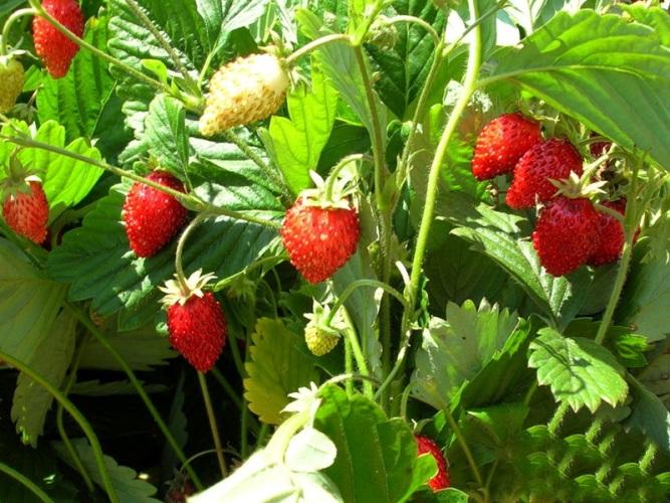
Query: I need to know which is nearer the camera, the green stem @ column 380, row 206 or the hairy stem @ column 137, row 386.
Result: the green stem
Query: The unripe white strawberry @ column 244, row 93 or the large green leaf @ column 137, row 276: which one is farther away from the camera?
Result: the large green leaf
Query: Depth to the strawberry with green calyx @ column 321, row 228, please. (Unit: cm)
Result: 32.1 cm
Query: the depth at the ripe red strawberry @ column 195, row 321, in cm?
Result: 34.9 cm
